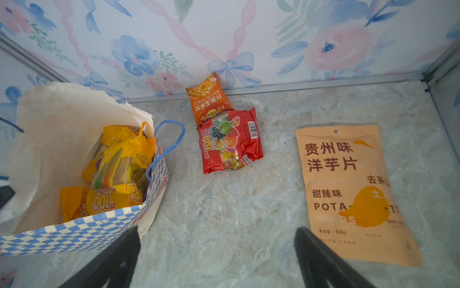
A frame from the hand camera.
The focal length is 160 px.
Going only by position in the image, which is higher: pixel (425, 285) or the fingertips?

the fingertips

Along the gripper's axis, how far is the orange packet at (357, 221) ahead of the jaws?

14.5 cm

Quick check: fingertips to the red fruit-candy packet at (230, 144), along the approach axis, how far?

30.9 cm

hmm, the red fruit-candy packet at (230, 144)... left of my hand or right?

right

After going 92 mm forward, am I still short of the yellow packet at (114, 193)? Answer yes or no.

yes

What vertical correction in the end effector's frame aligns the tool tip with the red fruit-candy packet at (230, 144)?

down 9.9 cm

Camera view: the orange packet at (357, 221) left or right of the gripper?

right

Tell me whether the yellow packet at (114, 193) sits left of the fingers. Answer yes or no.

yes

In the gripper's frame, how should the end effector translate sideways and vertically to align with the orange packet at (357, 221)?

right 25.1 cm and down 16.2 cm

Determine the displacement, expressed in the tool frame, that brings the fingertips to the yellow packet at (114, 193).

left 19.8 cm, down 12.2 cm and forward 16.5 cm

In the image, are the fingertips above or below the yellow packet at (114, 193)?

below

